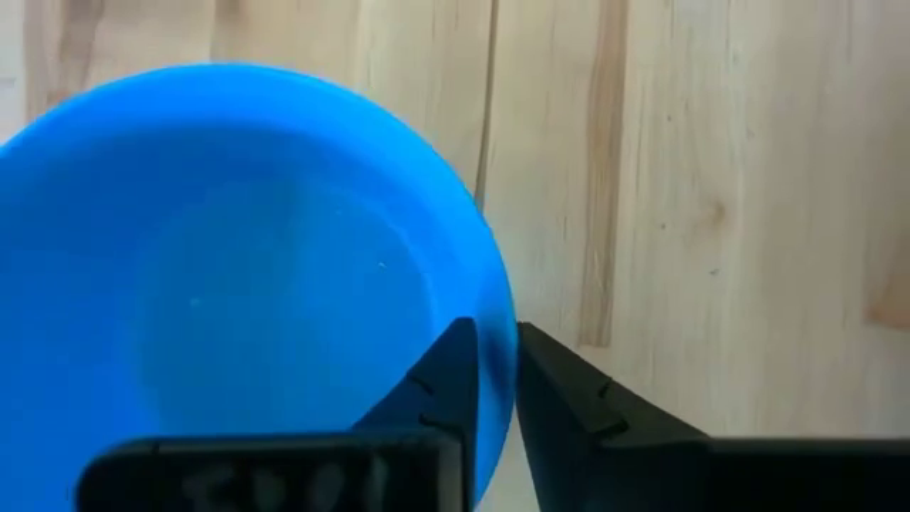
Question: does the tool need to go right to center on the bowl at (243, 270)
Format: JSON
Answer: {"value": false}

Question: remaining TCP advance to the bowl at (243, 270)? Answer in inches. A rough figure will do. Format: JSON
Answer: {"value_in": 1}

